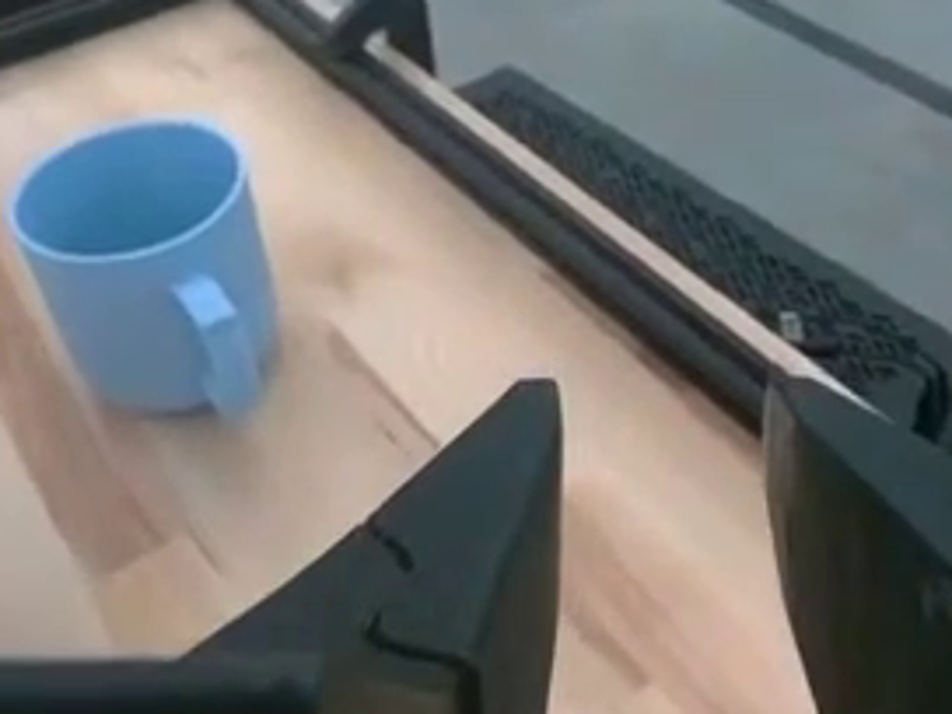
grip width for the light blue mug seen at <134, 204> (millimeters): 79
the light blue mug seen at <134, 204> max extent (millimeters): 114
